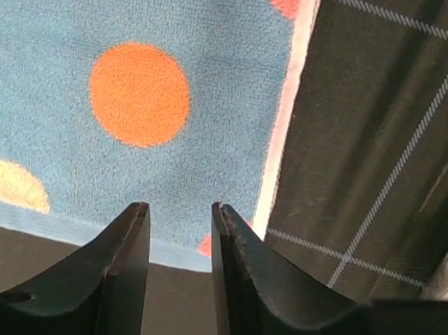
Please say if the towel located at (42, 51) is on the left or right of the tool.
left
